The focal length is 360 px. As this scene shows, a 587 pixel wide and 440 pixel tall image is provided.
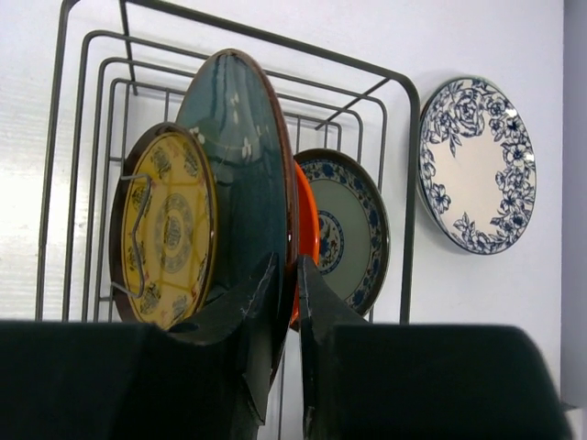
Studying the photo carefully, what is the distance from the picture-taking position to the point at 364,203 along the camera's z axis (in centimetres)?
26.7

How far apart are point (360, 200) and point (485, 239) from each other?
26.0 cm

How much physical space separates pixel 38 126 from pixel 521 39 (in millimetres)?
633

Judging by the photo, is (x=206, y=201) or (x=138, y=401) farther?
(x=206, y=201)

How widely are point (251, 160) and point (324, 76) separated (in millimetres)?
254

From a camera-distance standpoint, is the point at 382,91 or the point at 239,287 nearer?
the point at 239,287

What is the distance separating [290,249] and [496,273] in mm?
454

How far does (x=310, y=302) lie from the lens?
9.3 centimetres

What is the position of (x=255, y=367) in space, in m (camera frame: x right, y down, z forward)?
(-0.011, 0.037, 0.089)

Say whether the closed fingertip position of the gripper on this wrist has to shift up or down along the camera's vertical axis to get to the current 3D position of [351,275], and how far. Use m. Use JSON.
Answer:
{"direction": "down", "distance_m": 0.025}

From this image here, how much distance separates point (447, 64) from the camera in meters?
0.47

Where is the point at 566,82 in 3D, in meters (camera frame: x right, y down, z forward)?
(0.451, -0.230, 0.606)

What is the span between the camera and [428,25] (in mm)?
457

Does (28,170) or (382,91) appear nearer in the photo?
(28,170)

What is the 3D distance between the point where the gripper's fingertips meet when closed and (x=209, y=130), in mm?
97

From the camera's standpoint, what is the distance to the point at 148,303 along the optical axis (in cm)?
25.4

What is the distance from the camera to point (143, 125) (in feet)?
1.00

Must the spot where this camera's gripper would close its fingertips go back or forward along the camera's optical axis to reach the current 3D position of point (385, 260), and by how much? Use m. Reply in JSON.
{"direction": "forward", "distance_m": 0.097}

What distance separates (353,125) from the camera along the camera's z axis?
40.2cm

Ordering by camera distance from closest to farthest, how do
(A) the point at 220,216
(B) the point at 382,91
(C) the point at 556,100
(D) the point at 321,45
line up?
1. (A) the point at 220,216
2. (D) the point at 321,45
3. (B) the point at 382,91
4. (C) the point at 556,100

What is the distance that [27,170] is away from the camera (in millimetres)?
268

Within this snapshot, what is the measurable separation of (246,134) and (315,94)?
0.23 metres

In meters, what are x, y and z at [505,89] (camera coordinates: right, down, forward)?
(0.300, -0.188, 0.523)

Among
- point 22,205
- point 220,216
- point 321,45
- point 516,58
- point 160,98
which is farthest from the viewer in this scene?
point 516,58

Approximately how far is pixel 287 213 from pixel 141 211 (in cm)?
16.7

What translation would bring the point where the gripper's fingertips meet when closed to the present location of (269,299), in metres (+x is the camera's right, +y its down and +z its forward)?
(-0.005, 0.008, -0.030)

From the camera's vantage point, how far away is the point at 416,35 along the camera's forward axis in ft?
1.47
